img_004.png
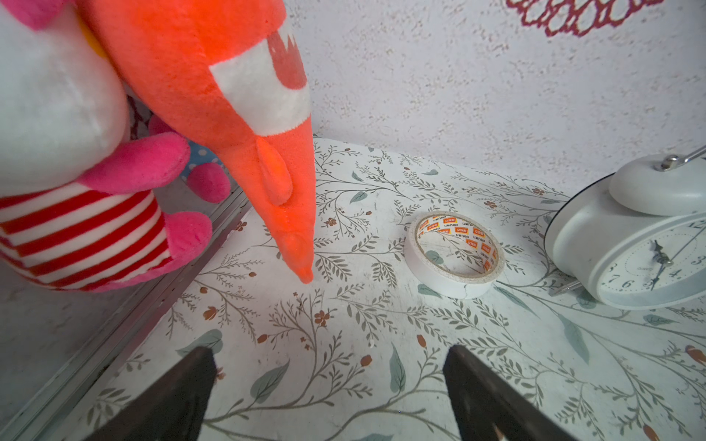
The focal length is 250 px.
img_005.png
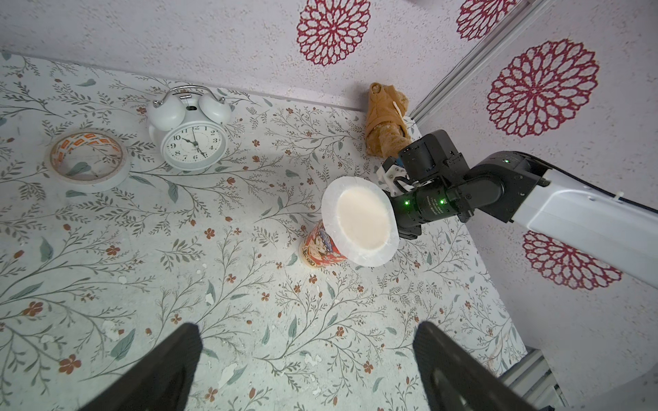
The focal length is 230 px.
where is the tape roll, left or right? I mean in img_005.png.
left

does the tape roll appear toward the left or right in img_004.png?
right

